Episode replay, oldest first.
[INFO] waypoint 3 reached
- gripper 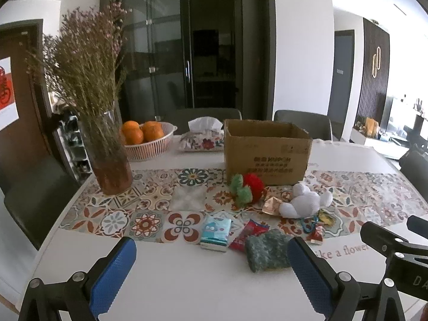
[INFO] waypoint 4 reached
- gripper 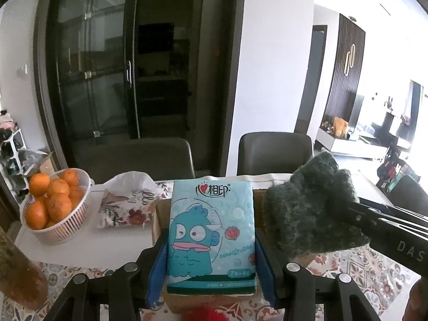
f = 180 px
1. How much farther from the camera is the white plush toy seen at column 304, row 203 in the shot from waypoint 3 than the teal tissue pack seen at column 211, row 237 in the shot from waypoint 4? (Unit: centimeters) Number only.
28.9
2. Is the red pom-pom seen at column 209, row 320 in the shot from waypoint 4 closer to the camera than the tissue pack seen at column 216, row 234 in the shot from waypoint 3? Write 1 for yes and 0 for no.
1
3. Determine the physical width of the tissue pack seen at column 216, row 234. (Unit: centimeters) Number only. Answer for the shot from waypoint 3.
5.6
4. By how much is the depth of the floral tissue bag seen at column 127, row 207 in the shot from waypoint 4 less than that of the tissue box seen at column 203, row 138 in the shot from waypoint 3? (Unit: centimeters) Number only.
28.0
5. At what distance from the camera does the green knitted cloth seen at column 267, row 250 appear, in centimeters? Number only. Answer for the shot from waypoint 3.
31.8
